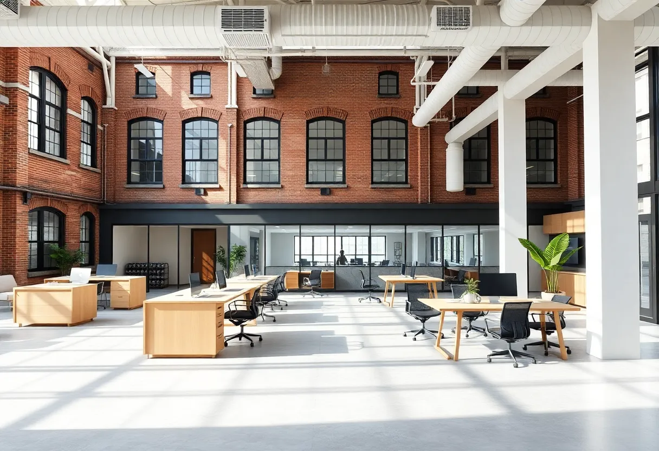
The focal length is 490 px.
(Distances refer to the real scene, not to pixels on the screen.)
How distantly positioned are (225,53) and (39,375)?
7901 millimetres

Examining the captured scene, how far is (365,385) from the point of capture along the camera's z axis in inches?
220

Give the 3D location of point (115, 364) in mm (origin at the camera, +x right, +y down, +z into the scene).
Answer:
(-2884, 1875, 6594)

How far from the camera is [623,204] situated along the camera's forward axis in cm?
700

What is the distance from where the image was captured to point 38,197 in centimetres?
1259

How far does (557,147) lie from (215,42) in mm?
12413

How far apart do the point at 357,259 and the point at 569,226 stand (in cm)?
634

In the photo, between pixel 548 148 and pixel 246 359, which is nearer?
pixel 246 359

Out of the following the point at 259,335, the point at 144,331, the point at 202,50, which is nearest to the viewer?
the point at 144,331

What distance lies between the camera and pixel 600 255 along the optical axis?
6996 mm

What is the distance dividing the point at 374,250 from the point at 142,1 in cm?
967

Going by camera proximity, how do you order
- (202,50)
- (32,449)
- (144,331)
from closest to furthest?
(32,449) < (144,331) < (202,50)

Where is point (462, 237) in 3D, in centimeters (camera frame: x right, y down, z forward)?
(434, 40, 1594)

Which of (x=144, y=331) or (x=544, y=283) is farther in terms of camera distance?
(x=544, y=283)

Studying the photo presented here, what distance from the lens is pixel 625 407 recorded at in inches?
191

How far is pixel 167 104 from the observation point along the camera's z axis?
15922 mm

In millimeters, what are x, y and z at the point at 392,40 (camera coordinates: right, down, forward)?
(1001, -2924, 7746)

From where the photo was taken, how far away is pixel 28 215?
12297mm

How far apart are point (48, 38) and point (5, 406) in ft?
18.2

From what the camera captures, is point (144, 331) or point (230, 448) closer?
point (230, 448)

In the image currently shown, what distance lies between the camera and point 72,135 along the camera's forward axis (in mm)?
14164

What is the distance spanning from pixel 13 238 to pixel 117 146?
5.20m

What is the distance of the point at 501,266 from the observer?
34.8 feet
